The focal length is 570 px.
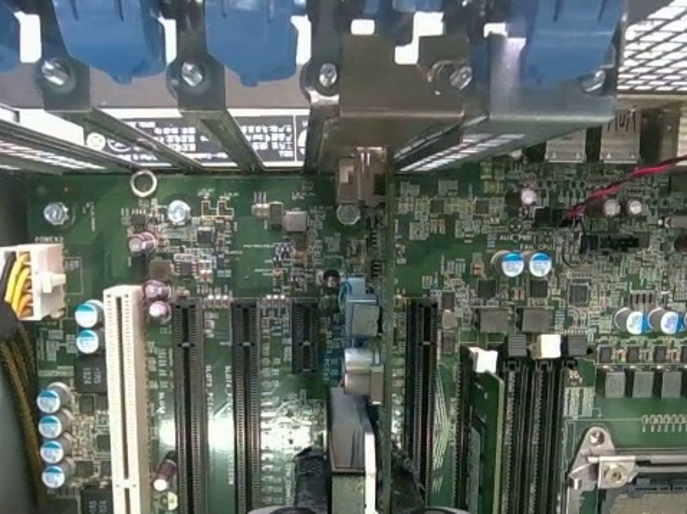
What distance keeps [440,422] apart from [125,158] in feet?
0.454

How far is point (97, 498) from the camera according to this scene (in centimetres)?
19.2

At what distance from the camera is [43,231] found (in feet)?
0.617

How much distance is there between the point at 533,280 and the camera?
20.3 centimetres

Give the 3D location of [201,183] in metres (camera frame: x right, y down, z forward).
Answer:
(-0.048, -0.025, 0.193)

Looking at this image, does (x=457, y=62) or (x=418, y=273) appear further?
(x=418, y=273)

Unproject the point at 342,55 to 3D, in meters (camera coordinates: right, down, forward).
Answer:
(0.000, -0.030, 0.087)

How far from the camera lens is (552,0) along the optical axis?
76mm

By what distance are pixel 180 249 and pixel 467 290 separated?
101mm

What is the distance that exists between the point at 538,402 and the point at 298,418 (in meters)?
0.087

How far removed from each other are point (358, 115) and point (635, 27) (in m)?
0.061

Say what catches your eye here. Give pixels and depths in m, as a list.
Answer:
- gpu (349,490): 0.126 m
- motherboard (233,226): 0.194 m

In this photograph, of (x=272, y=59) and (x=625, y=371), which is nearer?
(x=272, y=59)

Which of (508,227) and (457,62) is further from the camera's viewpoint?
(508,227)

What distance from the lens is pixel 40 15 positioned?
0.081m

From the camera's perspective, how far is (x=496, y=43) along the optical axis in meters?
0.088

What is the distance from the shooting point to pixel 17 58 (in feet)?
0.259

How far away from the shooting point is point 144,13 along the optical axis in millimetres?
73
